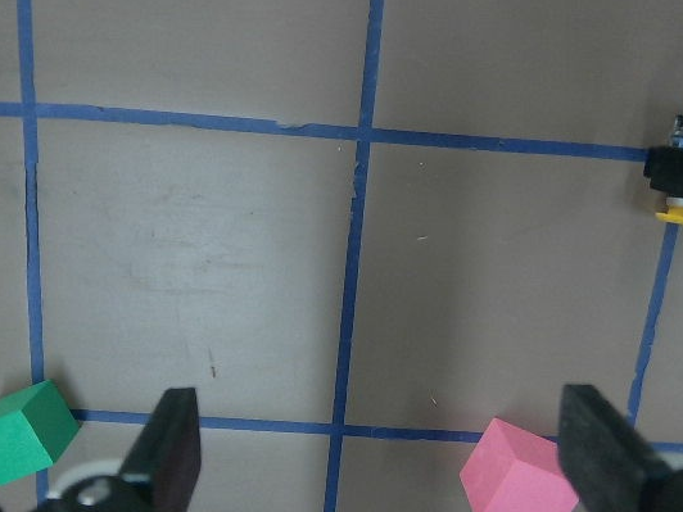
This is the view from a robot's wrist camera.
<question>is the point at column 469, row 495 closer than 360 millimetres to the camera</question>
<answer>No.</answer>
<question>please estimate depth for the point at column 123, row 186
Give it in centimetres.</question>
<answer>43.2 centimetres.</answer>
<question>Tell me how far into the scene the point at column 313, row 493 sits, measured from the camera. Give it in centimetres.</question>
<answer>49.8 centimetres.</answer>
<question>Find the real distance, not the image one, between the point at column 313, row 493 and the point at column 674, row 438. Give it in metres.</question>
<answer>0.301 metres.</answer>
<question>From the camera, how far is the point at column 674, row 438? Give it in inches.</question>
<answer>19.6 inches.</answer>
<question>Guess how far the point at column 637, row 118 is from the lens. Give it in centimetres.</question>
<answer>43.4 centimetres.</answer>
